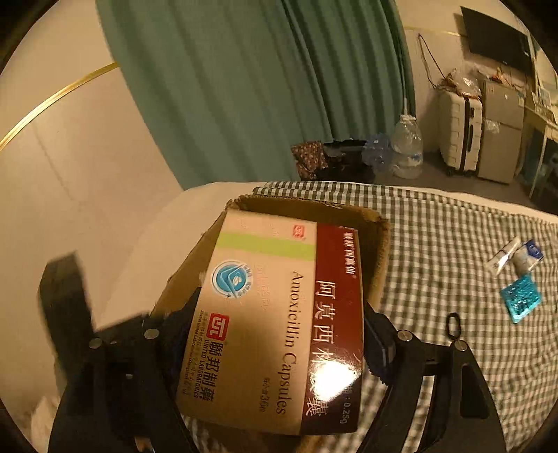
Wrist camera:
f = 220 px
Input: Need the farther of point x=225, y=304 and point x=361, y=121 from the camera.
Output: point x=361, y=121
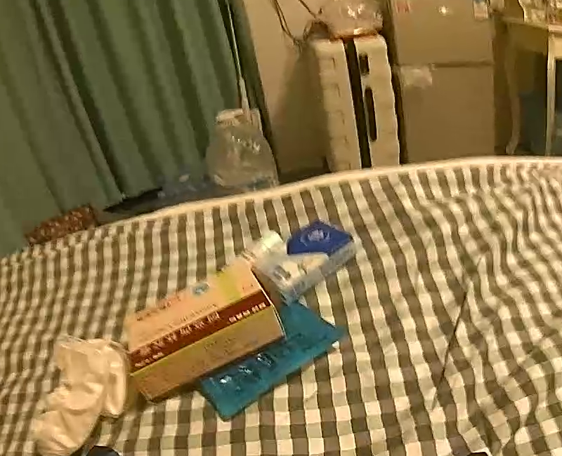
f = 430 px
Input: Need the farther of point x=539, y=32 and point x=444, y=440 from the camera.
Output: point x=539, y=32
